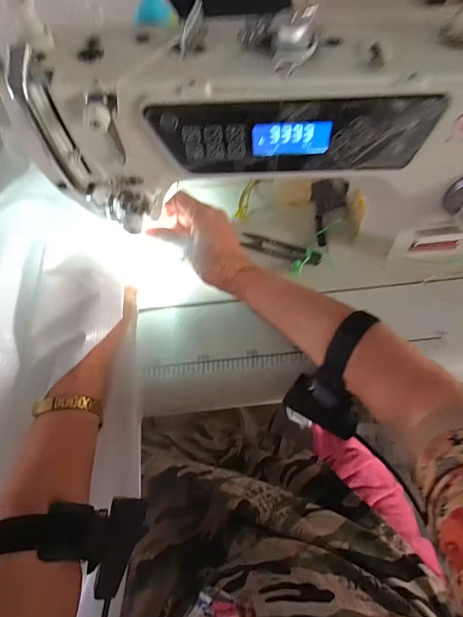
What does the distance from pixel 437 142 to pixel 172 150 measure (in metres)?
0.203

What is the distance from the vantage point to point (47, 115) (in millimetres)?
267

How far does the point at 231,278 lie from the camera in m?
0.371

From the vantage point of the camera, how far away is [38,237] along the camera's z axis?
0.372 meters

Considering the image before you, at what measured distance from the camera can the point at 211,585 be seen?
1.327 feet

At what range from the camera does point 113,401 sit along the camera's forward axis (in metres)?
0.374

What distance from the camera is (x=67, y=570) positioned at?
0.291 m

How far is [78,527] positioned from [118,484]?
62mm

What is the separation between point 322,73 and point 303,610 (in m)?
0.437

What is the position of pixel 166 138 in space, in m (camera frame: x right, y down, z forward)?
(-0.045, -0.123, 0.273)

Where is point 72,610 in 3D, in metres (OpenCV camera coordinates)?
(-0.111, 0.216, 0.285)

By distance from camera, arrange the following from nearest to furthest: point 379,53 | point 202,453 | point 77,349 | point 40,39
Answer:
point 379,53 < point 40,39 < point 77,349 < point 202,453

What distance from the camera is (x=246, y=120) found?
0.259m

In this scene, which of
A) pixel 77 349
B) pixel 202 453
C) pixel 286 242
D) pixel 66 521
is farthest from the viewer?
pixel 202 453

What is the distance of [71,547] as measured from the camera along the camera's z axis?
0.300 metres

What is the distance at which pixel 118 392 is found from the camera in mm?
376

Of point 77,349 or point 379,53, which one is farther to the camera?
point 77,349

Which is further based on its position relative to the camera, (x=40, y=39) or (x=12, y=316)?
(x=12, y=316)

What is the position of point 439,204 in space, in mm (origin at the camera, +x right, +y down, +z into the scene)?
(194, -98, 327)

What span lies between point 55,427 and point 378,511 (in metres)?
0.377

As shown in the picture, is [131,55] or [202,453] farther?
[202,453]

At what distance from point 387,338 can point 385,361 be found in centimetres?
2.0

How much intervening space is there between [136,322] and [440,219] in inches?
12.63
